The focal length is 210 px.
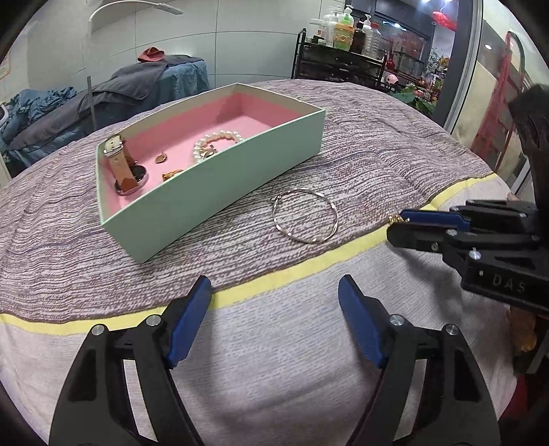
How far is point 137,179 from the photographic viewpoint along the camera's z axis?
6.97 inches

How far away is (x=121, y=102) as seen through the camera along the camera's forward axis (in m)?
0.528

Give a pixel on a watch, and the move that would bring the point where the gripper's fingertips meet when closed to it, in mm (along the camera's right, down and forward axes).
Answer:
(120, 161), offset (-137, -88, 16)

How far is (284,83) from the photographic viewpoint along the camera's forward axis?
0.393 meters

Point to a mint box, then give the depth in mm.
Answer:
(220,192), 147 mm

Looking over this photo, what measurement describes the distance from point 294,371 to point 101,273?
0.503ft

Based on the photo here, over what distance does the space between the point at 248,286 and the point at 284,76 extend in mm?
1340

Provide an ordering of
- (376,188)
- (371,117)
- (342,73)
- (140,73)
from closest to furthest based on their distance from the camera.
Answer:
(376,188)
(371,117)
(140,73)
(342,73)

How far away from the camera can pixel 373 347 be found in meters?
0.061

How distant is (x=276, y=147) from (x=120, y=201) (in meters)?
0.158

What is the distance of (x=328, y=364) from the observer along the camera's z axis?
90mm

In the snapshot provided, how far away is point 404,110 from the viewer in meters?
0.363

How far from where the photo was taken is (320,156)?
209mm

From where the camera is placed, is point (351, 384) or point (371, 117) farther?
point (371, 117)

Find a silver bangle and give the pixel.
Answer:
[304,216]

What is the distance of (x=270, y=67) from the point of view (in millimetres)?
1031

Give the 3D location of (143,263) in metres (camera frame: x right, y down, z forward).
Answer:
(-0.095, 0.031, 0.131)

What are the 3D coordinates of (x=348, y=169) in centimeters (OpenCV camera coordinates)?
(7.3, -5.1, 19.3)

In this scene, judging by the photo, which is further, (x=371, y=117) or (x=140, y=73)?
(x=140, y=73)

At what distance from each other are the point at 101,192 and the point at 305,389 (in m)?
0.178

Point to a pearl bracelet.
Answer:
[213,142]
